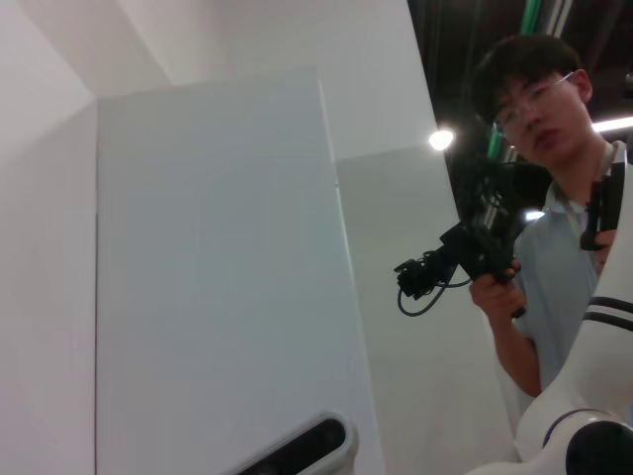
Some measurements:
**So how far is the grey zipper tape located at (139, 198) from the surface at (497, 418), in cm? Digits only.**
not visible

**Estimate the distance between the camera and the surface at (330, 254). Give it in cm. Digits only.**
94.4

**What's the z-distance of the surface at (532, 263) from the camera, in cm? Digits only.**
108.0

